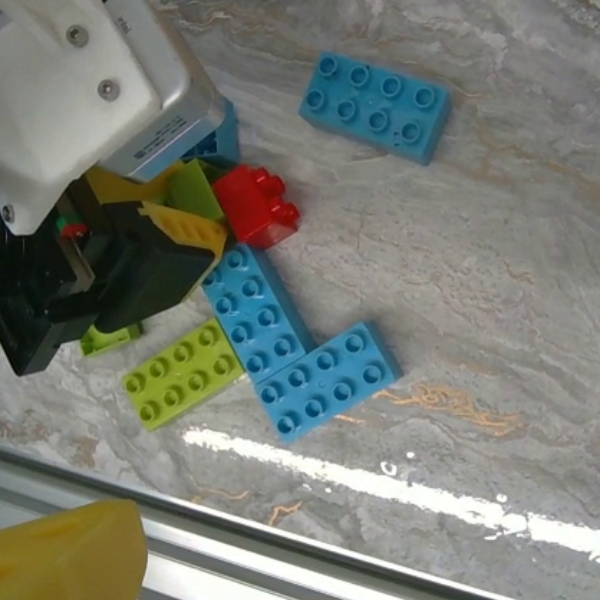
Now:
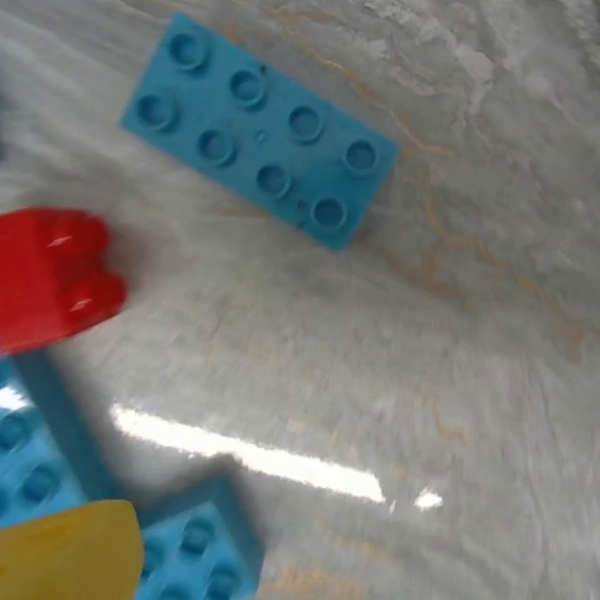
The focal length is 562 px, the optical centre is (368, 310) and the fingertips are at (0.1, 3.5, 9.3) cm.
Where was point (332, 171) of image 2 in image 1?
[409, 109]
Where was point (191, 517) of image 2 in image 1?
[350, 330]
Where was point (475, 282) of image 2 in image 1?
[518, 171]
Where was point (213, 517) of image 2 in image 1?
[363, 330]
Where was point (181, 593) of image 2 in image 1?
[349, 381]
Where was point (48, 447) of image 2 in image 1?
[270, 296]
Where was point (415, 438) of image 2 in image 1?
[494, 283]
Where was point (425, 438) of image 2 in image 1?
[501, 282]
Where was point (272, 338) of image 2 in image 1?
[393, 229]
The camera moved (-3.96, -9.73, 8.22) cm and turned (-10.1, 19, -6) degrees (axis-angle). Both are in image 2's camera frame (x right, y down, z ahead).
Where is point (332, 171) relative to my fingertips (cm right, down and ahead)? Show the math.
Match in image 1: (409, 109)
Lens distortion: small
Corrected for the turn = (409, 109) rotated by (10.1, -19, 6) degrees = (244, -24)
Disparity in y = -24 − 171 = -195 px
Pixels from centre = -24 − 310 = -334 px
Depth = (focal length × move down − pixels from centre × move ahead) / disparity = (562 × (-9.73) − (-334) × 8.22) / (-195) = (-5468.26 − (-2745.48)) / (-195) = -2722.78 / (-195) = 14.0 cm
Right of the camera = (x − centre x) × depth / focal length = (332 − 368) × 14.0 / 562 = -0.9 cm
Down from the camera = (y − centre y) × depth / focal length = (171 − 310) × 14.0 / 562 = -3.5 cm
From the fingertips = (right, down, depth) − fingertips = (-0.9, -3.5, 14.0) − (0.1, 3.5, 9.3) = (-1.0, -7.0, 4.7) cm
Between the fingers? no
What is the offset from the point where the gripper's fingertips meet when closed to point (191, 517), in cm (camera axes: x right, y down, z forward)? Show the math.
Match in image 1: (350, 330)
Lens distortion: small
Corrected for the turn = (350, 330) rotated by (10.1, -19, 6) degrees = (156, 215)
Disparity in y = 215 − 517 = -302 px
Pixels from centre = 215 − 310 = -95 px
Depth = (focal length × move down − pixels from centre × move ahead) / disparity = (562 × (-9.73) − (-95) × 8.22) / (-302) = (-5468.26 − (-780.9)) / (-302) = -4687.36 / (-302) = 15.5 cm
Right of the camera = (x − centre x) × depth / focal length = (191 − 368) × 15.5 / 562 = -4.9 cm
Down from the camera = (y − centre y) × depth / focal length = (517 − 310) × 15.5 / 562 = 5.7 cm
From the fingertips = (right, down, depth) − fingertips = (-4.9, 5.7, 15.5) − (0.1, 3.5, 9.3) = (-5.0, 2.2, 6.2) cm
Between the fingers? no
